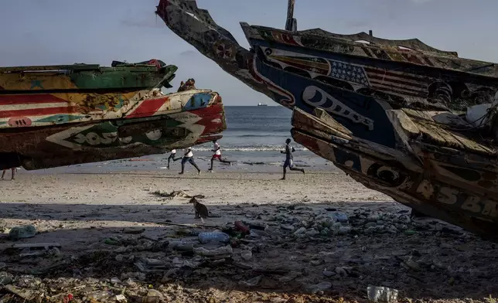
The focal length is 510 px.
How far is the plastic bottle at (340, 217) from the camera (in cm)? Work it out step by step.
Opposite edges: (330, 215), (347, 217)
Physical span ≈ 30.2 cm
Apparent span = √((347 − 330)² + (217 − 215)²) = 17 px
Depth = focal length × physical span / apparent span = 510 × 30.2 / 17 = 906.0 cm
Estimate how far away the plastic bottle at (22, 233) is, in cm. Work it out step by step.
Opposite edges: (8, 234), (36, 229)
Physical span ≈ 41.8 cm
Apparent span = √((36 − 8)² + (234 − 229)²) = 28 px
Depth = focal length × physical span / apparent span = 510 × 41.8 / 28 = 761.4 cm
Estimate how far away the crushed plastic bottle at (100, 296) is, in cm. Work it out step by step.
Opposite edges: (87, 296), (110, 295)
Physical span ≈ 23.1 cm
Apparent span = √((110 − 87)² + (296 − 295)²) = 23 px
Depth = focal length × physical span / apparent span = 510 × 23.1 / 23 = 512.2 cm
